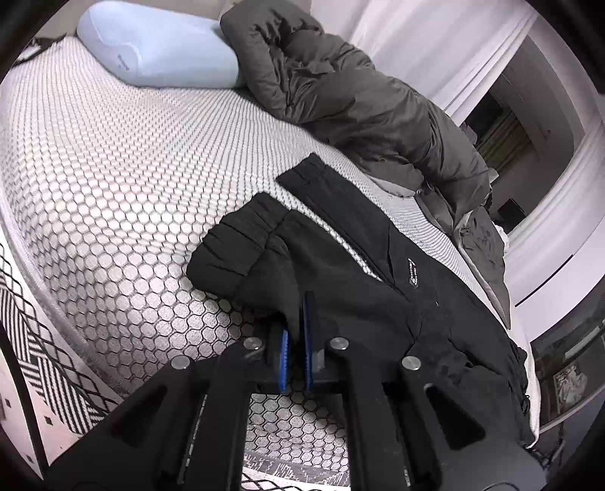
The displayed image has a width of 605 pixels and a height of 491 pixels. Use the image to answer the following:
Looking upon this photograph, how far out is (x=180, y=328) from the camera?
11.1 centimetres

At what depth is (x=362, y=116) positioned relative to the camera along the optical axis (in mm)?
470

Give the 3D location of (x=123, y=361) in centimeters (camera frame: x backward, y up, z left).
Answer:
(-8.0, -5.9, 8.6)

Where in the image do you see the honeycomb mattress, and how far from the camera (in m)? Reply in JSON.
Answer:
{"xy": [114, 189], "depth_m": 0.128}

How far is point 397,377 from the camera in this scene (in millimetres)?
64

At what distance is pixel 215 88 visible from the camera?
0.409m

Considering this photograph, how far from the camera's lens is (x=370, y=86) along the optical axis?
17.80 inches

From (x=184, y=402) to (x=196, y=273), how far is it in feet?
0.287

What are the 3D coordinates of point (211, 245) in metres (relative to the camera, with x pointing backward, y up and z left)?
(-0.139, -0.002, 0.052)

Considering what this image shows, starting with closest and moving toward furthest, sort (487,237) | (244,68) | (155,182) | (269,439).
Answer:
(269,439) → (155,182) → (244,68) → (487,237)

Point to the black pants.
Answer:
[378, 302]

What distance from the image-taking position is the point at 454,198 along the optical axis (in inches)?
28.40

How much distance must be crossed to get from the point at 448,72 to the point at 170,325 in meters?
1.929

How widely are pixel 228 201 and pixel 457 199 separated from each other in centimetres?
86.0

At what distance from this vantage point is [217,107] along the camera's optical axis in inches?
13.58

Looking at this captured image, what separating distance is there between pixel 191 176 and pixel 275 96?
1.264 ft

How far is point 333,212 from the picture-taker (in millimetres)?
292

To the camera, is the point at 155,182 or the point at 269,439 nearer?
the point at 269,439

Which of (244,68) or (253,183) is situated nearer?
(253,183)
